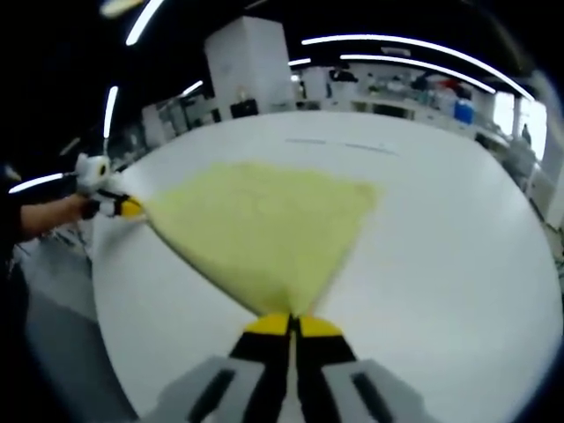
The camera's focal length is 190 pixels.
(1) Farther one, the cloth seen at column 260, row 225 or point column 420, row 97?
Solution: Point column 420, row 97.
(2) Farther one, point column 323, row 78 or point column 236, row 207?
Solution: Point column 323, row 78.
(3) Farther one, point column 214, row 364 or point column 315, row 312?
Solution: Point column 315, row 312.
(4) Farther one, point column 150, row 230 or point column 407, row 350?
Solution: Point column 150, row 230.
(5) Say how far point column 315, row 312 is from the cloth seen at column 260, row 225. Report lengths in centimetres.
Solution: Roughly 11.7 cm.
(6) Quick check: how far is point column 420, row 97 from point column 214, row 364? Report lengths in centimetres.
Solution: Roughly 547.7 cm.
